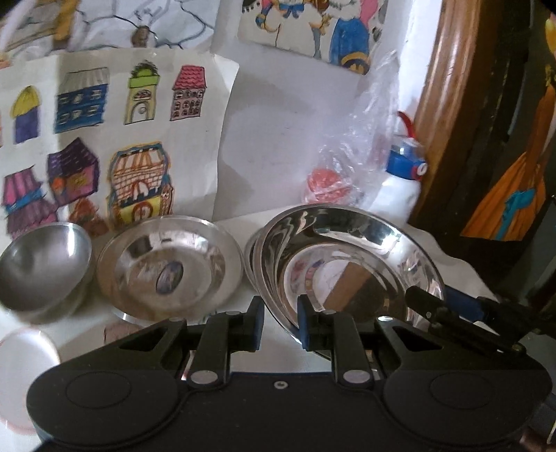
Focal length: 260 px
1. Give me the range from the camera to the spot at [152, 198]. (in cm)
about 28cm
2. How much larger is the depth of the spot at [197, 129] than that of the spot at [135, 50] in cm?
about 10cm
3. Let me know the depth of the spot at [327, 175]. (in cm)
about 38cm
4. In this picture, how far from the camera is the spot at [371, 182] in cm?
about 36cm
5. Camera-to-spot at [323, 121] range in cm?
about 37cm
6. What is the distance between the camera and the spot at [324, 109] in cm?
about 36cm
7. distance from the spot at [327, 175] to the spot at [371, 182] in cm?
about 7cm
